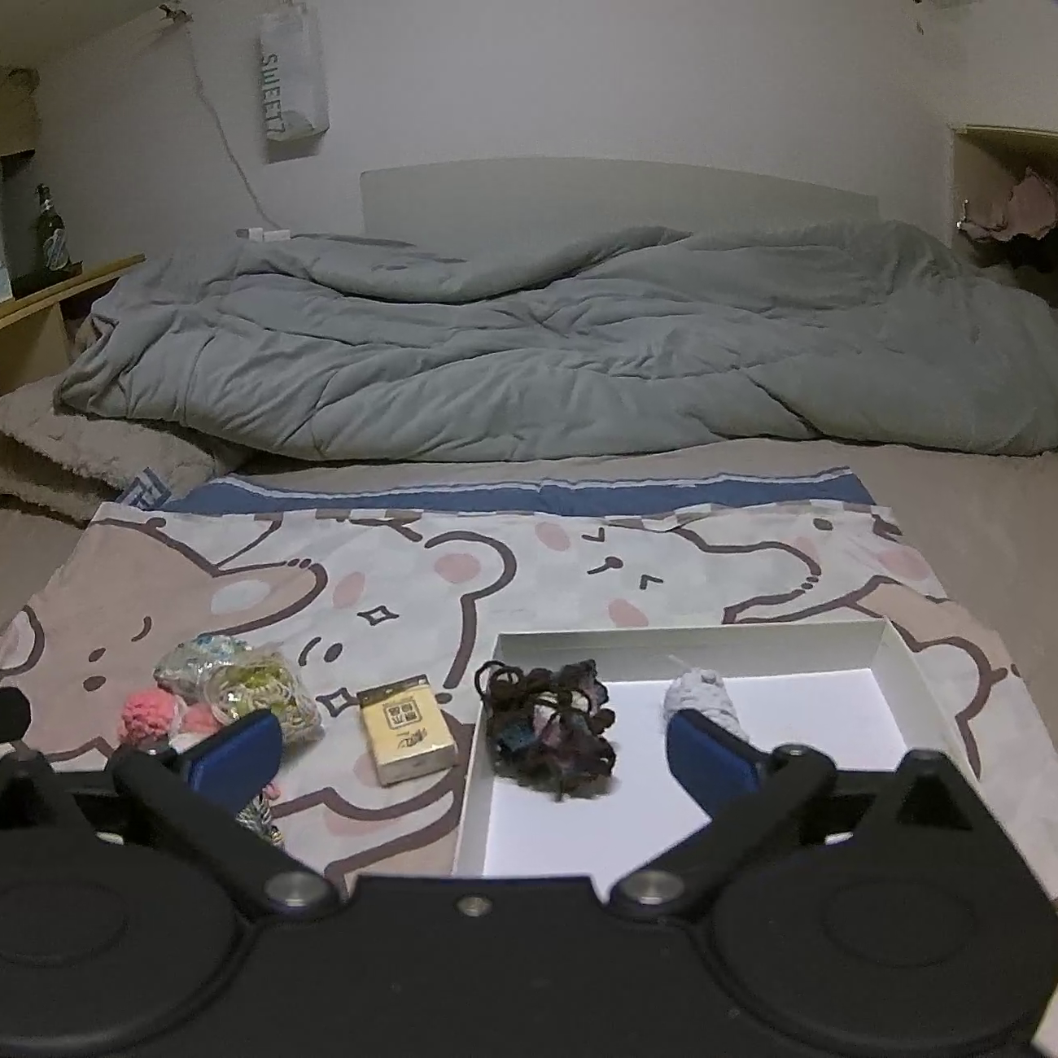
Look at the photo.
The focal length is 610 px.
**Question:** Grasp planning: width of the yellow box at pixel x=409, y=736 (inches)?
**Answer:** 2.1

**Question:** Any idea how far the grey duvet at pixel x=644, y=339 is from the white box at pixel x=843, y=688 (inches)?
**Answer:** 23.4

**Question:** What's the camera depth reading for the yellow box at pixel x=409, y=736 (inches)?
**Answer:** 15.4

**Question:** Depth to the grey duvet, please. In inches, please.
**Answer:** 32.3

